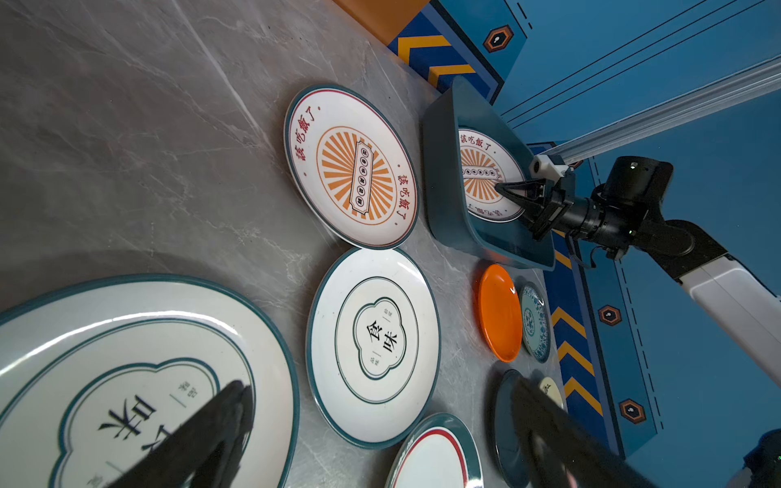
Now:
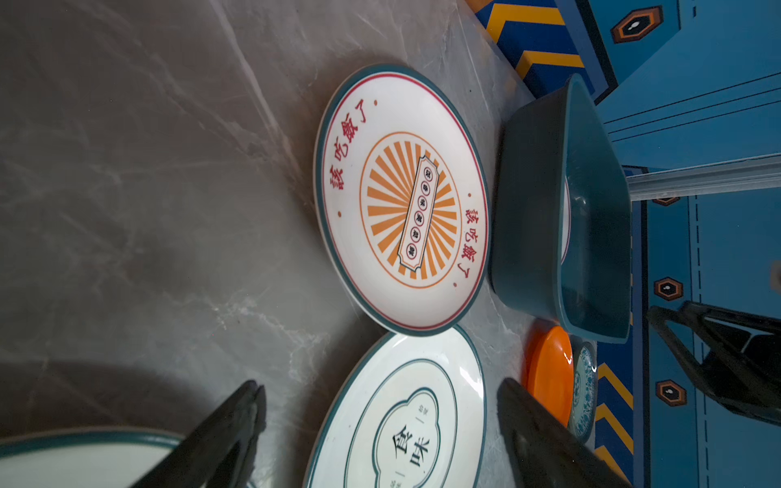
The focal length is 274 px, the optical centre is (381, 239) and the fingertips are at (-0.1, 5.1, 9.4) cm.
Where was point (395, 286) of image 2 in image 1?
[350, 221]
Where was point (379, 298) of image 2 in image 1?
[340, 225]
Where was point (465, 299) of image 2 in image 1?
[404, 232]
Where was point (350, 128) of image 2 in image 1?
[304, 124]
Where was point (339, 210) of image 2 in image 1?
[304, 172]
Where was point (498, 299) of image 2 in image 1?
[440, 243]
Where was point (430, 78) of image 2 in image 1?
[356, 90]
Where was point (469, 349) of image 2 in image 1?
[415, 268]
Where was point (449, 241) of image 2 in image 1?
[388, 196]
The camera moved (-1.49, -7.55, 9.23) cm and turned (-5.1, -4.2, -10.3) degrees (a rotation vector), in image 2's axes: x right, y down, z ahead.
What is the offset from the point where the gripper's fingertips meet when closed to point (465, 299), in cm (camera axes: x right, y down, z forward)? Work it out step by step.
In image 1: (404, 232)
Lens distortion: small
Corrected for the turn = (404, 232) rotated by (5.1, 4.2, 10.3) degrees = (428, 214)
Disparity in y = 214 − 299 = -85 px
Pixels from centre = 214 − 239 = -25 px
Depth = (focal length × move down − pixels from centre × move ahead) / disparity = (274 × (-7.55) − (-25) × 9.23) / (-85) = (-2068.7 − (-230.75)) / (-85) = -1837.95 / (-85) = 21.6 cm
Right of the camera ≈ 6.6 cm
Down from the camera ≈ 4.5 cm
From the fingertips = (right, down, depth) − fingertips = (6.6, 4.5, 21.6) − (-0.1, 5.1, 9.4) = (6.7, -0.6, 12.2) cm
Between the fingers? no
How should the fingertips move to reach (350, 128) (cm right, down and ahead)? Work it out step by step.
In image 1: (304, 124)
Lens distortion: small, but non-square pixels can throw off triangulation
Depth ≈ 17.5 cm
Right of the camera ≈ -1.9 cm
Down from the camera ≈ -6.6 cm
From the fingertips = (right, down, depth) − fingertips = (-1.9, -6.6, 17.5) − (-0.1, 5.1, 9.4) = (-1.8, -11.7, 8.1) cm
Between the fingers? no
